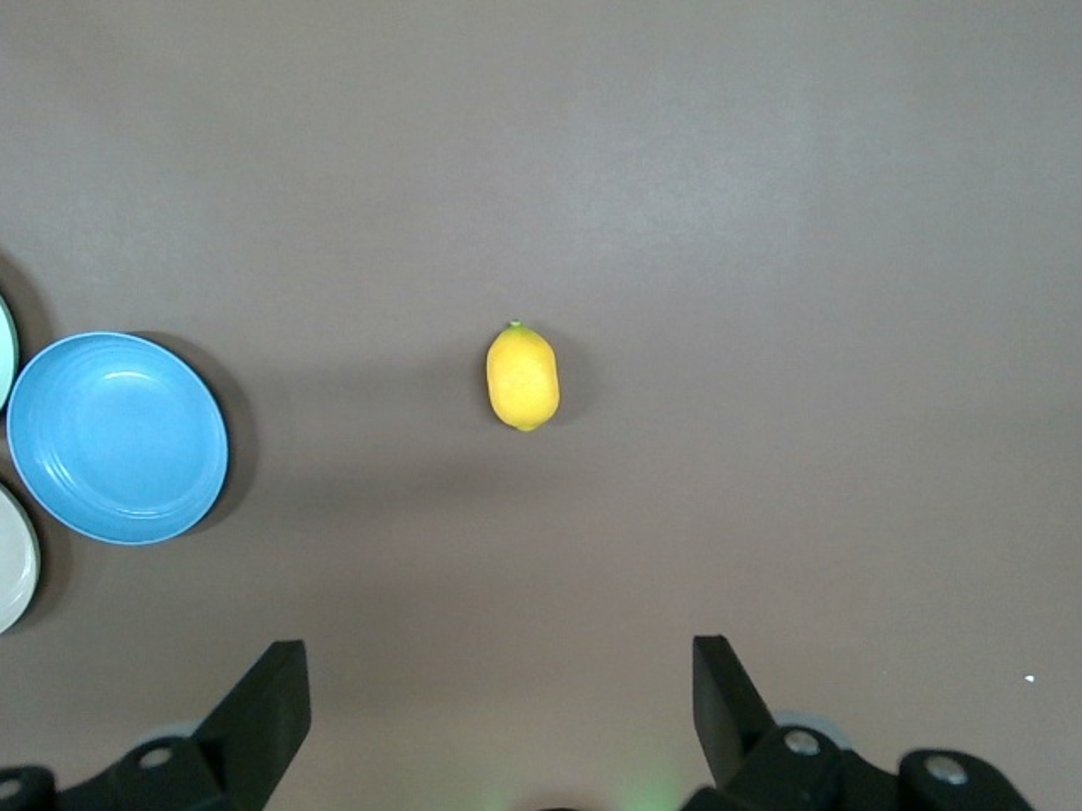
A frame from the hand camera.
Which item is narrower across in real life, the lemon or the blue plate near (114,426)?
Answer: the lemon
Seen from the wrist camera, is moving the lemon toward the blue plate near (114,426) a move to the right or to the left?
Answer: left
